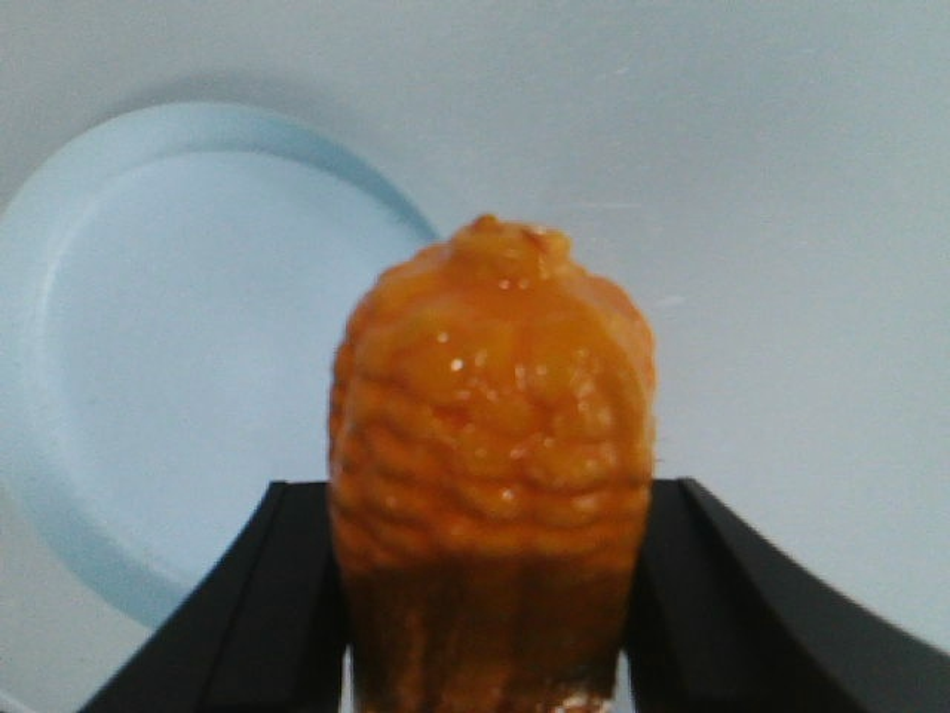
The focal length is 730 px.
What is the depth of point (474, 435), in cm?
8.0
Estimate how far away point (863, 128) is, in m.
0.208
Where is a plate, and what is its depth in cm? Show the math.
Pixel: (193, 251)
Edges: (65, 562), (269, 113)
Span in the image = sqrt((269 - 65)**2 + (562 - 113)**2) = 493 px
True span ~ 17.5 cm
Depth = focal length * true span / span in the image = 730 * 17.5 / 493 = 25.9 cm
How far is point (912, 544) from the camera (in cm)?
22.2
